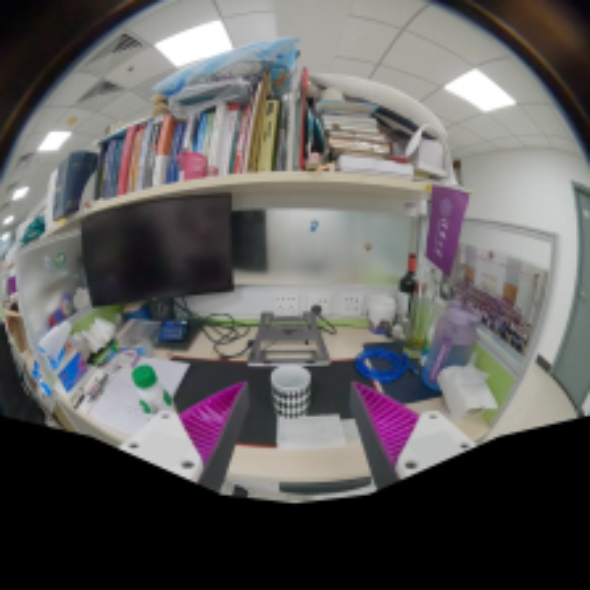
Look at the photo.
[request] The point at x=190, y=351 to the white sheet at pixel x=285, y=438, how far?
[reply] Roughly 44 cm
[request] Compute the depth of the white sheet at pixel x=285, y=438 in camera coordinates.
[reply] Roughly 39 cm
[request] Please compare the dark monitor at pixel x=159, y=248 and the green-capped bottle at pixel x=146, y=385 and say which is nearer to the camera.
[reply] The green-capped bottle
[request] Based on this photo, what's the distance between the dark monitor at pixel x=159, y=248 and the point at x=330, y=272?
[reply] Roughly 59 cm
[request] What's the depth to the point at x=330, y=272?
[reply] Roughly 82 cm
